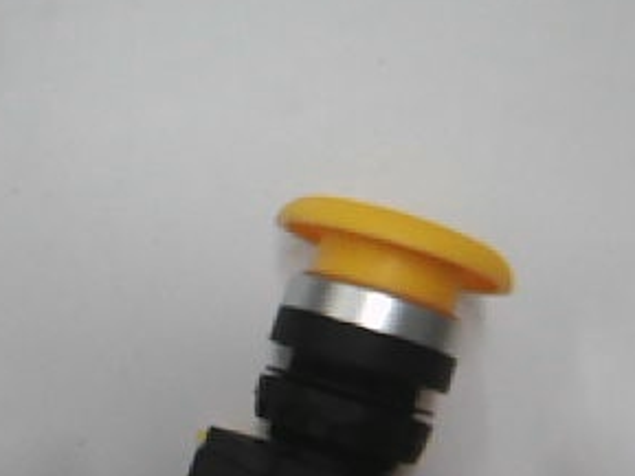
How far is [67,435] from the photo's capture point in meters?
0.185

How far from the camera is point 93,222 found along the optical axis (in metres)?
0.188

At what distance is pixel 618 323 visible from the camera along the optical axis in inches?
7.70

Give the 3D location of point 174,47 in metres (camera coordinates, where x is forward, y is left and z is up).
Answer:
(0.190, 0.025, 0.033)

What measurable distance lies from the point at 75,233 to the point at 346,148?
0.161 ft

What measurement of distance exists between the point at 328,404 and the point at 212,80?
0.066 m

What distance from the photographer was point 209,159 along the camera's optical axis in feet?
0.624

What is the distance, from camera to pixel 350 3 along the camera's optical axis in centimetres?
19.3

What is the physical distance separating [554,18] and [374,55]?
3.3 centimetres

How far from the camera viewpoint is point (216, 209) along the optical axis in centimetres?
19.0

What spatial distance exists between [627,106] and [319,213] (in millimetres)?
72

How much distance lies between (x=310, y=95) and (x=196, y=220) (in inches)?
1.17

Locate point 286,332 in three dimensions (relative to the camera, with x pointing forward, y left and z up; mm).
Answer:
(161, 5, -14)

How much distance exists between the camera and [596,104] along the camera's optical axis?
7.74 inches

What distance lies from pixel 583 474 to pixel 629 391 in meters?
0.017

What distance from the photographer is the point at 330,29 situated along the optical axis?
0.193 metres

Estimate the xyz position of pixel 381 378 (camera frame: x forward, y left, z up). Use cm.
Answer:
(15.5, -0.9, -2.0)

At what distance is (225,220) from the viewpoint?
0.190 m
